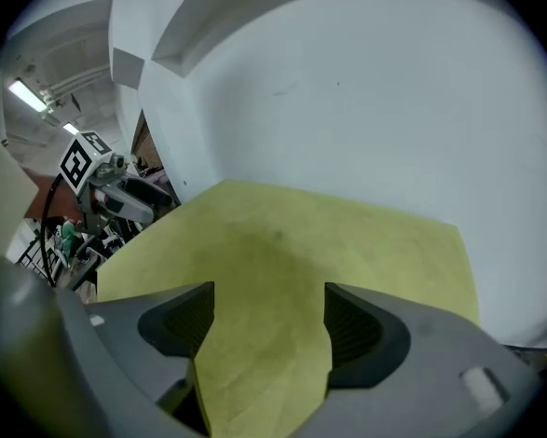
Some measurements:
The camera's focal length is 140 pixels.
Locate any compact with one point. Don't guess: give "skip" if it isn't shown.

skip

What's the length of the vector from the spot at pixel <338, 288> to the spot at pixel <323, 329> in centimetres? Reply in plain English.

The 3D distance between the spot at pixel <338, 288> and the spot at pixel <323, 329> comes to 11.8 cm.

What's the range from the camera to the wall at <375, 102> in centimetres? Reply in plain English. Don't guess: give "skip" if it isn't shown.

The camera sees the wall at <375, 102> at a depth of 21.9 cm.

